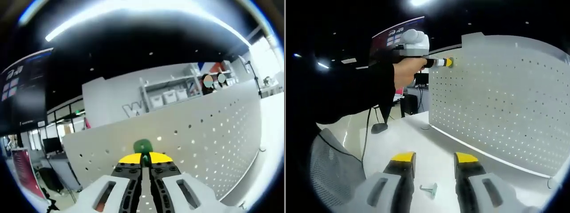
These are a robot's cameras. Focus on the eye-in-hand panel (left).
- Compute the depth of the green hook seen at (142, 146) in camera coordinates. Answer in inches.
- around 4.7 inches
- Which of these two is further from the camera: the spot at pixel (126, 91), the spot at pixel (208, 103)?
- the spot at pixel (126, 91)
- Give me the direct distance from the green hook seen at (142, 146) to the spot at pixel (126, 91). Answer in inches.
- around 103.3 inches
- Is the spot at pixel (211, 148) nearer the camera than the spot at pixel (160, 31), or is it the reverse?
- the spot at pixel (211, 148)
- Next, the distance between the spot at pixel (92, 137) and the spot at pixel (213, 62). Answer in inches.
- around 191.3 inches
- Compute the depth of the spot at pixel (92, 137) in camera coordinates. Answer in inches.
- around 4.7 inches
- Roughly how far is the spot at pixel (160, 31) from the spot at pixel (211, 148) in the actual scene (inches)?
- around 90.3 inches
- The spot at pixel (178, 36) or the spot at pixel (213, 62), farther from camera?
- the spot at pixel (213, 62)
